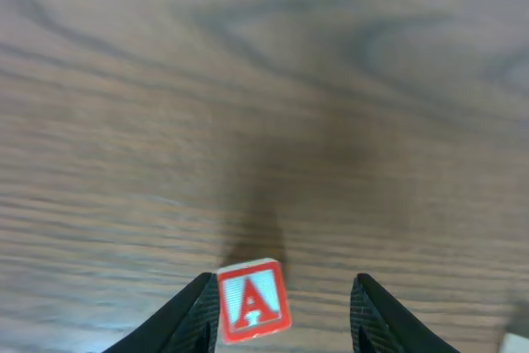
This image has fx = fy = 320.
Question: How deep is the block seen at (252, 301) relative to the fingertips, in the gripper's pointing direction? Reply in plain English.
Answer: 0.026 m along the approach axis.

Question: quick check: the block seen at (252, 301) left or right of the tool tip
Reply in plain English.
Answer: Looks like left.

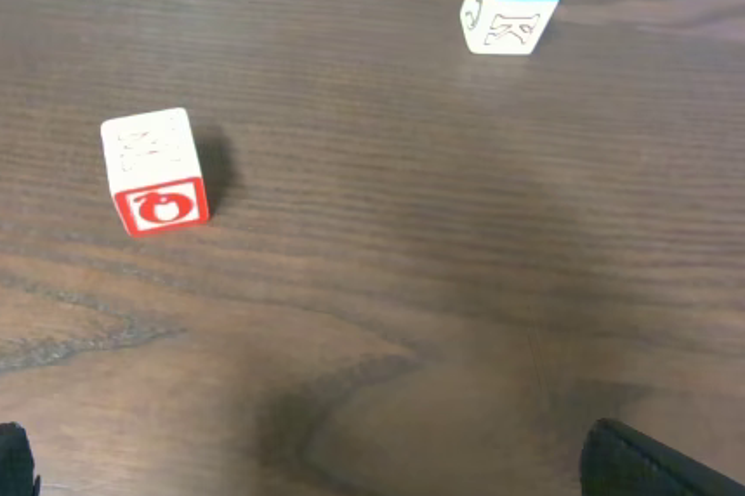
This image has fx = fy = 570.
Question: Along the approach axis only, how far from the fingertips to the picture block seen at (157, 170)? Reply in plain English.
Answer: 0.108 m from the fingertips.

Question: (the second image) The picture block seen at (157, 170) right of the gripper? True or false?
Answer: false

